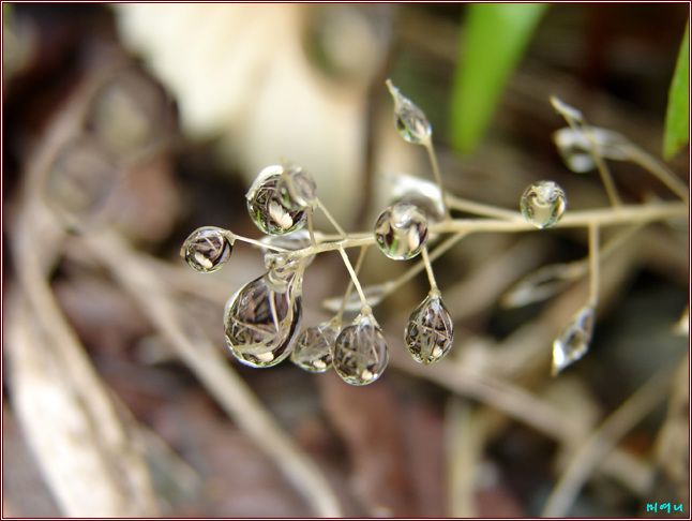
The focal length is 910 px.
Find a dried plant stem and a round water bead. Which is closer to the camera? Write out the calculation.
Dried plant stem: pixel (213, 370), depth ≈ 6.7 cm
Round water bead: pixel (262, 321), depth ≈ 4.2 cm
Compare the depths: 4.2 < 6.7
Closer to the camera: round water bead
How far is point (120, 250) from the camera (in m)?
0.073
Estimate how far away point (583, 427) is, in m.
0.069
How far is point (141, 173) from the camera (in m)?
0.080
